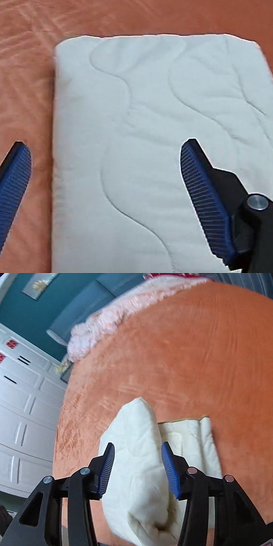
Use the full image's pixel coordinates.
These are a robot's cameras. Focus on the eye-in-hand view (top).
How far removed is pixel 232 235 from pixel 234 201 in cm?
1.3

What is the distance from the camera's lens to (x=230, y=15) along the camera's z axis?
1.928 ft

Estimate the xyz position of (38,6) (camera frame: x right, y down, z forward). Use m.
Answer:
(-0.157, -0.205, 0.426)

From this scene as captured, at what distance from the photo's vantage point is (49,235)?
0.954ft

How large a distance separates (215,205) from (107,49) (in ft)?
0.872

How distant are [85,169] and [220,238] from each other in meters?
0.188

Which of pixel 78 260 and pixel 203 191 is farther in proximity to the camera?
pixel 78 260

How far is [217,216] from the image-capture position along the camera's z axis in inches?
3.40

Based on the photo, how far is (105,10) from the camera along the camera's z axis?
0.468m

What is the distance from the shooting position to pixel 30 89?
360mm

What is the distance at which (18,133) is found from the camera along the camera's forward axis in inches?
13.00

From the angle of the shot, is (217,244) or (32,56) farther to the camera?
(32,56)

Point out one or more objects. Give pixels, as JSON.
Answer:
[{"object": "cream quilted garment", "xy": [176, 115]}]

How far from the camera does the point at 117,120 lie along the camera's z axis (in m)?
0.277

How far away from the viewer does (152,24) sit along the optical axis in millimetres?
488

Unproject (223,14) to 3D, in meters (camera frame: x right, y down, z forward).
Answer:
(0.192, -0.251, 0.579)

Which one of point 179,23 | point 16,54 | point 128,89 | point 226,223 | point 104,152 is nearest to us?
point 226,223

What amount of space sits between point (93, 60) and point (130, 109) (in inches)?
2.98
